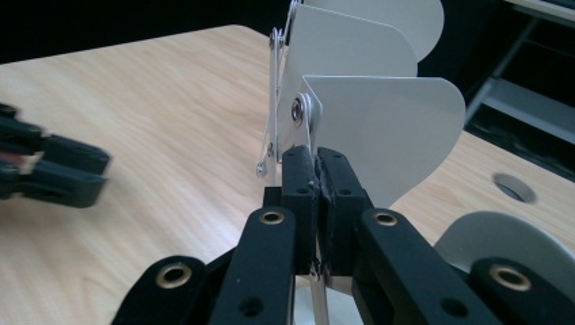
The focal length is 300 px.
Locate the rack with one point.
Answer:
(380, 129)

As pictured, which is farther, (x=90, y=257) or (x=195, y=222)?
(x=195, y=222)

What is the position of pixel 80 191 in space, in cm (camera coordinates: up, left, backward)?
(-1.8, 12.8, -18.1)

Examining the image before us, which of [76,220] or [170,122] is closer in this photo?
[76,220]

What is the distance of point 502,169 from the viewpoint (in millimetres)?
374

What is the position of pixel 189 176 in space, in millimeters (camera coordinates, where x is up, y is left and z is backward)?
(-13, 90, -270)

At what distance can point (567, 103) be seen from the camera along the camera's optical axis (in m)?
1.42

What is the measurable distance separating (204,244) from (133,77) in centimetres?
27.0

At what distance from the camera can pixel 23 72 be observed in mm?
345

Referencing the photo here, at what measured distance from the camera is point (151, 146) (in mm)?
291

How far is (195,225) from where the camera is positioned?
23.4 centimetres

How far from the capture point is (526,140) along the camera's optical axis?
170.5 cm

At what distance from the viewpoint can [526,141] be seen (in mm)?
1706

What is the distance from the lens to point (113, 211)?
0.752 feet

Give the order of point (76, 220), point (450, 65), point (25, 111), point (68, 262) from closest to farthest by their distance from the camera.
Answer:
point (68, 262), point (76, 220), point (25, 111), point (450, 65)

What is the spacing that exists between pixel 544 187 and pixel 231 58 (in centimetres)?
46.8

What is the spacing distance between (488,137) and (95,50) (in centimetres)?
197.5

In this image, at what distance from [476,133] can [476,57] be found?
557 mm
